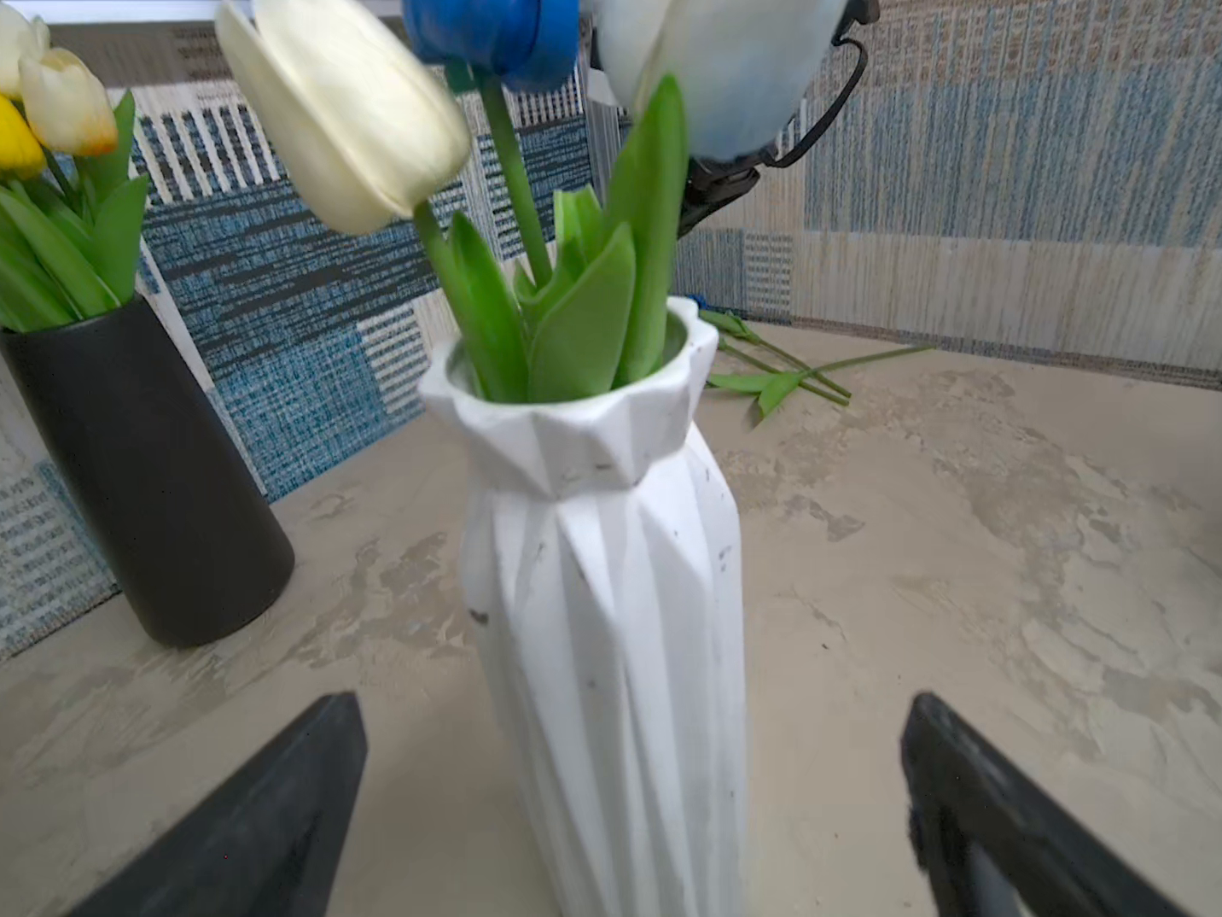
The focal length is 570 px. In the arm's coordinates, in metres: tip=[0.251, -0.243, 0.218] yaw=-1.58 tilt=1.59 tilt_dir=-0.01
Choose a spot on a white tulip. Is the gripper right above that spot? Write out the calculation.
White tulip: pixel (359, 113)
Spot straight below the gripper: below the picture
Error right in the picture ≈ -0.032 m
Error up in the picture ≈ 0.050 m
Picture right, in the arm's axes = (cos(yaw), sin(yaw)) = (cos(-1.58), sin(-1.58)) = (-0.009, -1.000)
Picture up, in the arm's axes = (-sin(yaw), cos(yaw)) = (1.000, -0.009)
Move = error right · picture right + error up · picture up = -0.032 · (-0.009, -1.000) + 0.050 · (1.000, -0.009) = (0.050, 0.032) m
New position = tip + move = (0.251, -0.243) + (0.050, 0.032) = (0.301, -0.211) m
Distance to move = √(0.050² + 0.032²) = 0.059 m
Lined up (within 0.02 m)? 0.059 ≥ 0.02, so no
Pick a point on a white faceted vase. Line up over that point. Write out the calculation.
White faceted vase: pixel (603, 548)
Spot straight below the gripper: below the picture
Error right in the picture ≈ -0.003 m
Error up in the picture ≈ 0.038 m
Picture right, in the arm's axes = (cos(yaw), sin(yaw)) = (cos(-1.58), sin(-1.58)) = (-0.009, -1.000)
Picture up, in the arm's axes = (-sin(yaw), cos(yaw)) = (1.000, -0.009)
Move = error right · picture right + error up · picture up = -0.003 · (-0.009, -1.000) + 0.038 · (1.000, -0.009) = (0.038, 0.003) m
New position = tip + move = (0.251, -0.243) + (0.038, 0.003) = (0.289, -0.240) m
Distance to move = √(0.038² + 0.003²) = 0.038 m
Lined up before moving (within 0.02 m)? 0.038 ≥ 0.02, so no
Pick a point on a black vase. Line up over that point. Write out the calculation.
Black vase: pixel (177, 512)
Spot straight below the gripper: below the picture
Error right in the picture ≈ -0.297 m
Error up in the picture ≈ 0.239 m
Picture right, in the arm's axes = (cos(yaw), sin(yaw)) = (cos(-1.58), sin(-1.58)) = (-0.009, -1.000)
Picture up, in the arm's axes = (-sin(yaw), cos(yaw)) = (1.000, -0.009)
Move = error right · picture right + error up · picture up = -0.297 · (-0.009, -1.000) + 0.239 · (1.000, -0.009) = (0.242, 0.295) m
New position = tip + move = (0.251, -0.243) + (0.242, 0.295) = (0.493, 0.052) m
Distance to move = √(0.242² + 0.295²) = 0.382 m
Lined up before moving (within 0.02 m)? 0.382 ≥ 0.02, so no
